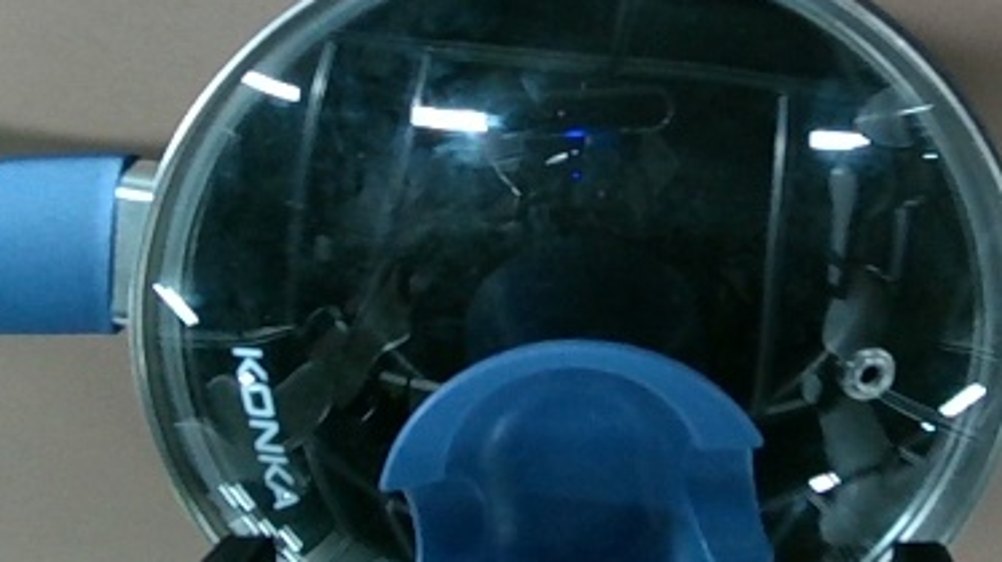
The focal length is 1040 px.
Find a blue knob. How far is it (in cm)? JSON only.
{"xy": [574, 509], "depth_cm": 16.3}
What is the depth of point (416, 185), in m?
0.19
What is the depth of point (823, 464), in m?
0.20
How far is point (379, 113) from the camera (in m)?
0.19
